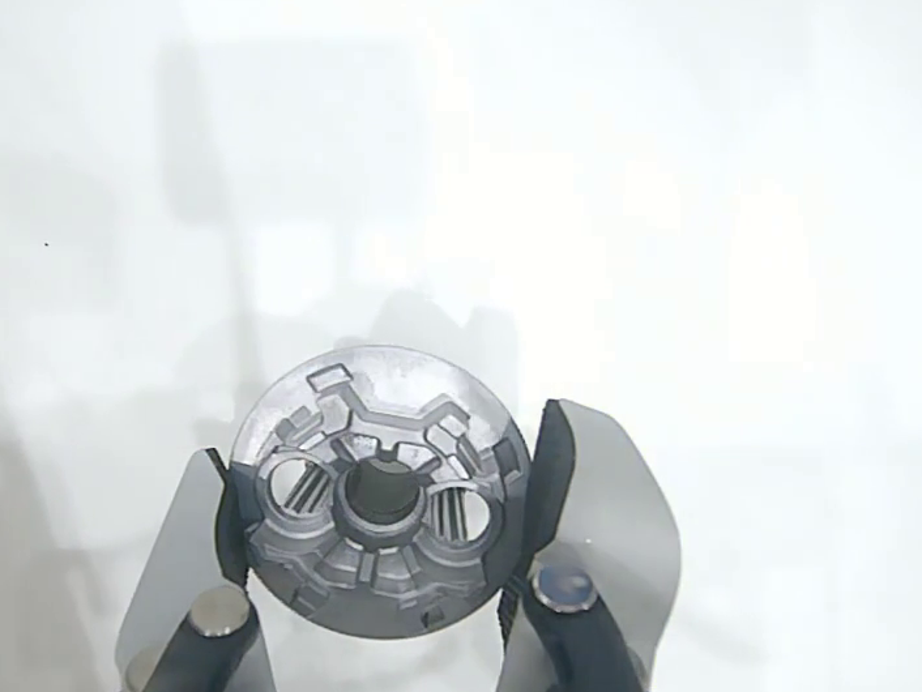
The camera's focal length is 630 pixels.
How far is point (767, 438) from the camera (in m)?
0.174
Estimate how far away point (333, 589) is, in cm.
11.8
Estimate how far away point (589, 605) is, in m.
0.084
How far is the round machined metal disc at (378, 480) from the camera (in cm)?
11.9
